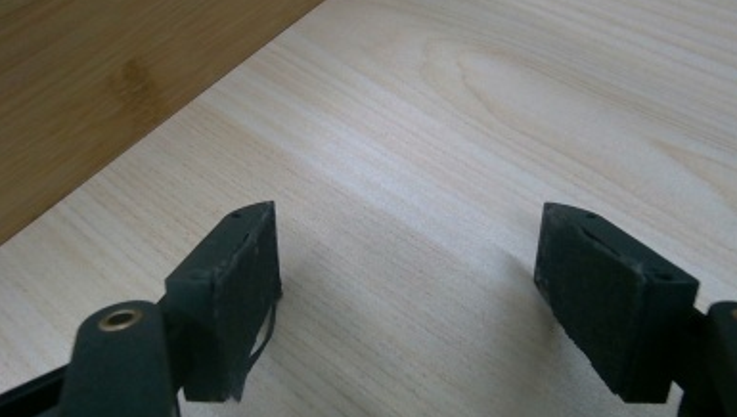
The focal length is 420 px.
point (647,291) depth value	6.2 centimeters
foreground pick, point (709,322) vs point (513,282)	Point (709,322)
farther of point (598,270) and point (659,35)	Point (659,35)
